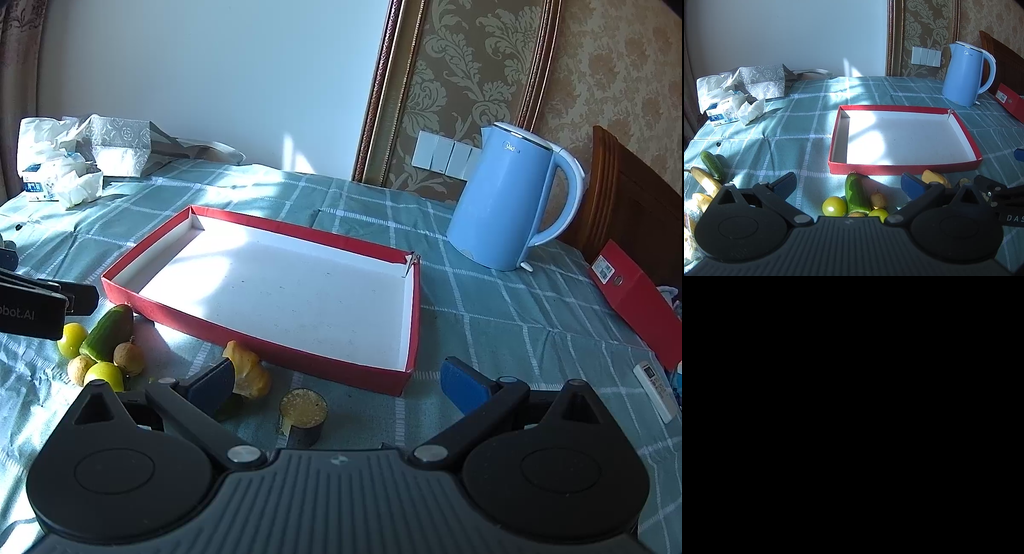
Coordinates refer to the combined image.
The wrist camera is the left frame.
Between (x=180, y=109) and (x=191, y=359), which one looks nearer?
(x=191, y=359)

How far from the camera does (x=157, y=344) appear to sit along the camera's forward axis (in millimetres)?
258

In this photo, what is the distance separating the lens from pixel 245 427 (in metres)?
0.217

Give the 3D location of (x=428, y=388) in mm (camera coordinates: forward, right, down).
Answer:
(277, 84, 98)

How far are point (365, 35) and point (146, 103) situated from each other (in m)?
0.647

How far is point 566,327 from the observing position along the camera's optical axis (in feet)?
1.303

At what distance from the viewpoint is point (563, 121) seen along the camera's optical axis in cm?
63.0

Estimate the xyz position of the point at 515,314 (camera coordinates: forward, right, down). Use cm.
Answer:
(39.6, 24.8, 4.4)

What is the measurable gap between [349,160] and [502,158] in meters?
0.448

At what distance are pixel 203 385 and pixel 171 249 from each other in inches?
12.91

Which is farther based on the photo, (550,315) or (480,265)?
(480,265)

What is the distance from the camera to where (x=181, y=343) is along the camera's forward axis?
0.876 feet

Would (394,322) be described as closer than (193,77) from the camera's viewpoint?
Yes

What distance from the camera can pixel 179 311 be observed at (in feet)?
0.823

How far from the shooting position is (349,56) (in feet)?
2.033

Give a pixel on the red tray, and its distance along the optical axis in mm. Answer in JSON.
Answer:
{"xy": [383, 377], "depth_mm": 249}

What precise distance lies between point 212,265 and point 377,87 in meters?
0.531

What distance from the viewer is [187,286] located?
323mm
